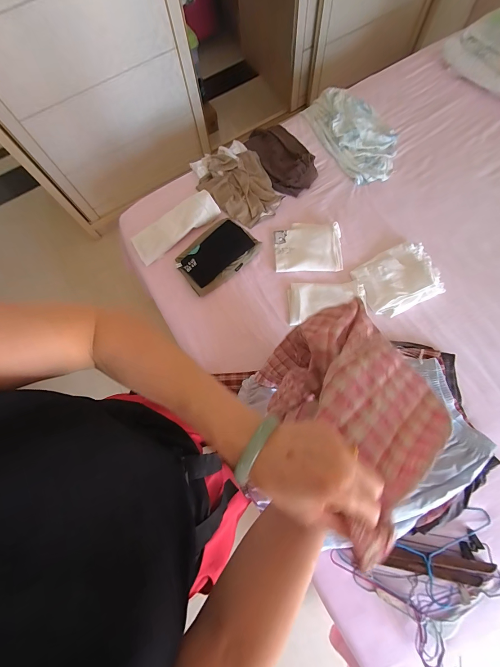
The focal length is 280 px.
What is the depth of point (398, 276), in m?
0.895
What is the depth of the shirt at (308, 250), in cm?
99.0
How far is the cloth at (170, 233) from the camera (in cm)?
103.1
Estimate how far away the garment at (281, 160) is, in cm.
110.5
